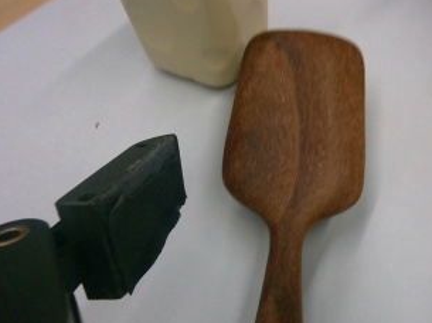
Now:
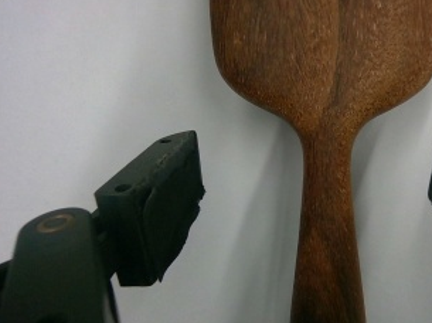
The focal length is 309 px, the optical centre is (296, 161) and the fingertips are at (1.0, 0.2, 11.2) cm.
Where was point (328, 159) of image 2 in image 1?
[285, 243]
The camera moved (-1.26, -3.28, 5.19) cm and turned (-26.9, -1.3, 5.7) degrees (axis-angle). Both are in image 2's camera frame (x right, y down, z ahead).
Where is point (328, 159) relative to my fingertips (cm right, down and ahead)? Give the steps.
In image 1: (285, 243)
Lens distortion: small
With the camera's turn undone = (285, 243) rotated by (26.9, 1.3, -5.7) degrees = (293, 96)
Disparity in y = 96 - 159 = -63 px
Pixels from centre = 96 - 161 = -65 px
Depth = (focal length * move down - pixels from centre * move ahead) / disparity = (309 * (-3.28) - (-65) * 5.19) / (-63) = (-1013.52 - (-337.35)) / (-63) = -676.17 / (-63) = 10.7 cm
Right of the camera = (x - centre x) * depth / focal length = (328 - 296) * 10.7 / 309 = 1.1 cm
Down from the camera = (y - centre y) * depth / focal length = (159 - 161) * 10.7 / 309 = -0.1 cm
Offset = (right, down, depth) - fingertips = (1.1, -0.1, 10.7) - (1.0, 0.2, 11.2) = (0.1, -0.3, -0.5) cm
Between the fingers? yes
